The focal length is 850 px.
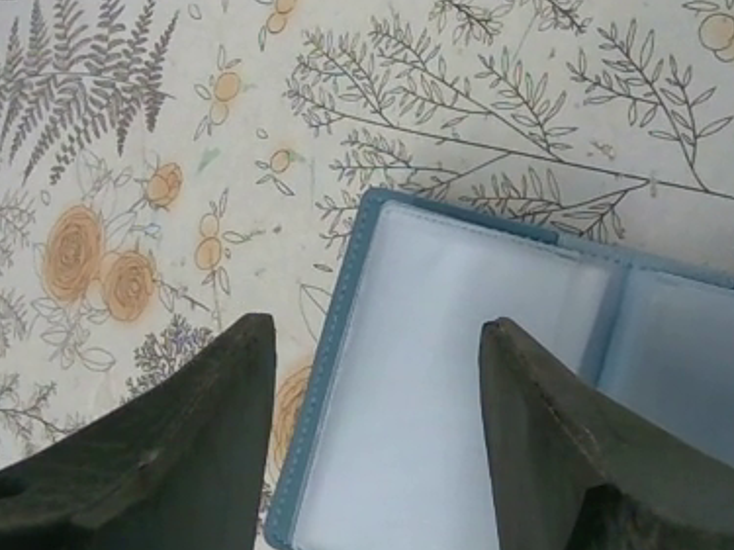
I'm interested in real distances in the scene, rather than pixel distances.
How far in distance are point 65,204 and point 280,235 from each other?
125 mm

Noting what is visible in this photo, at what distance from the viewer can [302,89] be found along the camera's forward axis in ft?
0.916

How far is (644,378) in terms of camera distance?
0.610ft

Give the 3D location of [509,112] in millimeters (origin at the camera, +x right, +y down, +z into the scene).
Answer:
(39, -45, 230)

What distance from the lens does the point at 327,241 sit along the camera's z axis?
0.862 feet

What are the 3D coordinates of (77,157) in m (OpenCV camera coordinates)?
(-0.121, -0.049, 0.352)

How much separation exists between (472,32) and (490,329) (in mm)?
131

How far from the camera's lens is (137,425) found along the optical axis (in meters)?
0.095

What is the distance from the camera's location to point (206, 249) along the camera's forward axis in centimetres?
29.5

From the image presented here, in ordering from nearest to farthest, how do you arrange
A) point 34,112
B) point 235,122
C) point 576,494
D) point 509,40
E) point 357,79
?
point 576,494, point 509,40, point 357,79, point 235,122, point 34,112

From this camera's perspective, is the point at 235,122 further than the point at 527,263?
Yes

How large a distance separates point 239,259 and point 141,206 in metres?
0.059

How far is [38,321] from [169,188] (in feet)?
0.288

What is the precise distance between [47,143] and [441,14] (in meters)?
0.200

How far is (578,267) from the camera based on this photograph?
0.197 meters

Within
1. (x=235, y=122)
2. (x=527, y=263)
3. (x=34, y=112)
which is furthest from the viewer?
(x=34, y=112)

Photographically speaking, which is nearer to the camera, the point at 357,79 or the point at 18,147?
the point at 357,79

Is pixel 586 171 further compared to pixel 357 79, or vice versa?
pixel 357 79

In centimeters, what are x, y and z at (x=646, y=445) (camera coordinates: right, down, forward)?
(2.9, 1.8, 8.9)

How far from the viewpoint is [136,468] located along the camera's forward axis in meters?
0.081

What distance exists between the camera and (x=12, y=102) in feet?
1.286

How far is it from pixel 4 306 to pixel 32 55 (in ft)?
0.383

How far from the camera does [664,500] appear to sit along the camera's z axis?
0.072 m
